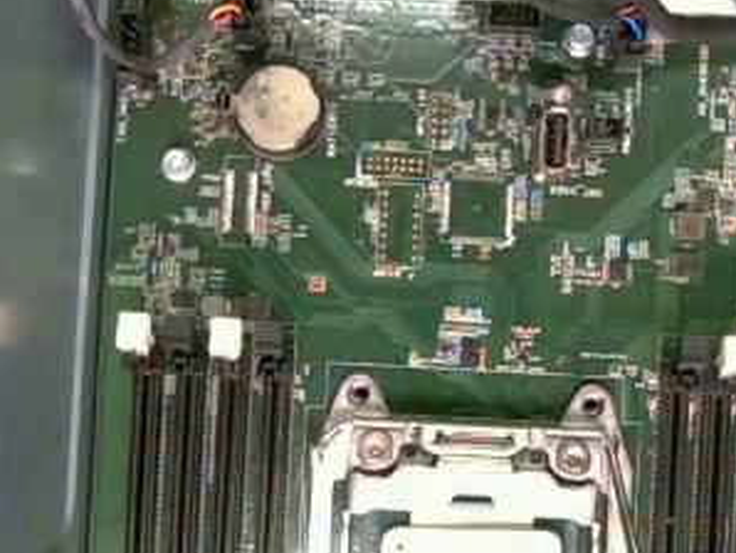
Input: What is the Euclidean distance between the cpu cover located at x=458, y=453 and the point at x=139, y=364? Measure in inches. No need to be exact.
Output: around 3in
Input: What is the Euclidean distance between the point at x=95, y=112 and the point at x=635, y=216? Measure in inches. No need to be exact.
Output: around 5in
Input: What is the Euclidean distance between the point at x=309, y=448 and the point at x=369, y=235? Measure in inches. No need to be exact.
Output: around 2in
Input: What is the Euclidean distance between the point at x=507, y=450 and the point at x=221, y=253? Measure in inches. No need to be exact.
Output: around 3in
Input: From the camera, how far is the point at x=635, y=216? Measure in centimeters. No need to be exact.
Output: around 23cm
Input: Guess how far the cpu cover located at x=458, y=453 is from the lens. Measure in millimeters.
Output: around 226mm
